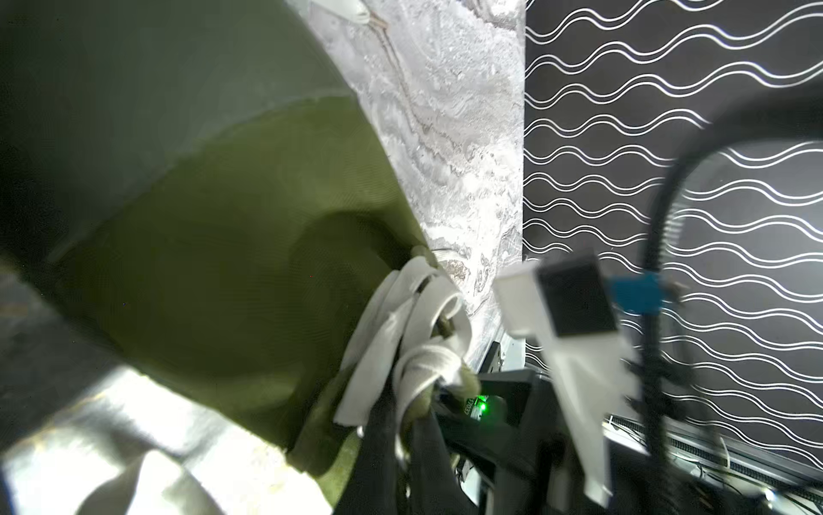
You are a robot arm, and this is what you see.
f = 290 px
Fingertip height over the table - 2.6 inches
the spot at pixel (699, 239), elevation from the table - 8.9 inches
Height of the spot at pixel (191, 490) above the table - 0.0 inches
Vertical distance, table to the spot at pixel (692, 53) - 6.8 inches
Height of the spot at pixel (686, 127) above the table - 7.2 inches
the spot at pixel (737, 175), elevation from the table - 9.5 inches
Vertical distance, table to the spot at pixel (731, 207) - 9.7 inches
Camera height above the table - 4.4 inches
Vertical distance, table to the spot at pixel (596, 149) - 3.5 inches
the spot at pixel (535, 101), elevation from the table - 0.0 inches
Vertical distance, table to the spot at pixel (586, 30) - 2.5 inches
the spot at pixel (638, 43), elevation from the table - 4.7 inches
